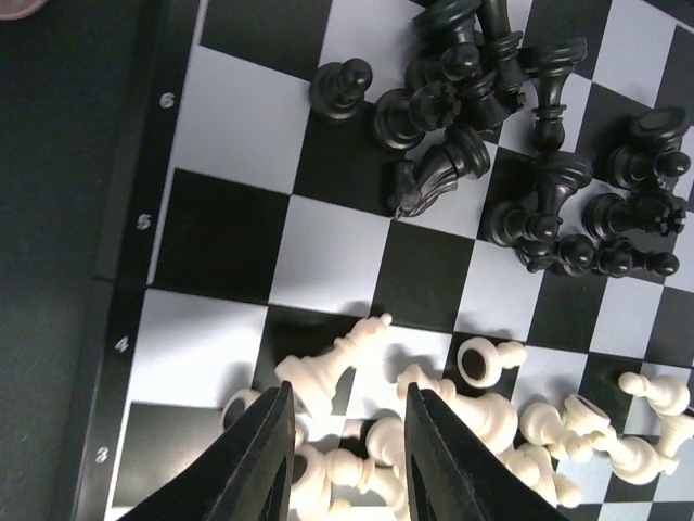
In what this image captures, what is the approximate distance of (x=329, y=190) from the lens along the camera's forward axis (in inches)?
4.86

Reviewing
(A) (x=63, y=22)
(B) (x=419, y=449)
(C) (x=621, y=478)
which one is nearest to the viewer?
(B) (x=419, y=449)

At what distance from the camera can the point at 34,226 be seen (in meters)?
0.115

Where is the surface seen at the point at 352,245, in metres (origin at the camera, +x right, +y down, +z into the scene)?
(0.001, -0.005, 0.128)

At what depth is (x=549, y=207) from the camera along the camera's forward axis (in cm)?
13.2

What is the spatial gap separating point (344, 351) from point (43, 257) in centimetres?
8.8

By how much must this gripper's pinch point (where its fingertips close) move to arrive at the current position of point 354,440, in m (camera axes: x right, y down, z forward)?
(0.001, 0.024, 0.042)

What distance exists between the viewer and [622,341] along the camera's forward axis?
0.556 feet

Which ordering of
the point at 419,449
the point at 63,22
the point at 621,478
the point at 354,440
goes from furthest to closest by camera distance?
the point at 621,478 → the point at 354,440 → the point at 63,22 → the point at 419,449

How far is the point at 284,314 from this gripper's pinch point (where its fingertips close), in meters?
0.039

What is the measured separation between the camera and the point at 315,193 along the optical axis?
0.402ft

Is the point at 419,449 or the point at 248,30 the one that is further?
the point at 248,30

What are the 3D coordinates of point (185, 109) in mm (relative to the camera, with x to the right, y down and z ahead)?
(-42, -40, 109)

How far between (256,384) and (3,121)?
9.7 cm

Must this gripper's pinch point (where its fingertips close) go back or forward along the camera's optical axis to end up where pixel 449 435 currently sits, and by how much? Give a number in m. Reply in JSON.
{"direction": "back", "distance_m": 0.025}

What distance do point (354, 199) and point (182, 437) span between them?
0.085 meters

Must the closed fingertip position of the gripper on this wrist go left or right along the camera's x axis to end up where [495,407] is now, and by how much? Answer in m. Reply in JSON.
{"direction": "right", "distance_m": 0.047}

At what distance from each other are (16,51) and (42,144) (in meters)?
0.023

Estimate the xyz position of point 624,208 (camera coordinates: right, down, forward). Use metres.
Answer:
(0.095, -0.019, 0.145)

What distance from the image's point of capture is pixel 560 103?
5.26 inches

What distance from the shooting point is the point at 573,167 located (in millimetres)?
128

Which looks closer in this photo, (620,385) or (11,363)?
(11,363)

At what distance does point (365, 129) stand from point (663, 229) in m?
0.097

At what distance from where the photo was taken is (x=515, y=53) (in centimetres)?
12.4

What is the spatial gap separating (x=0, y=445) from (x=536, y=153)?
185mm

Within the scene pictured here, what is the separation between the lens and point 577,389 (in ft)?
0.542
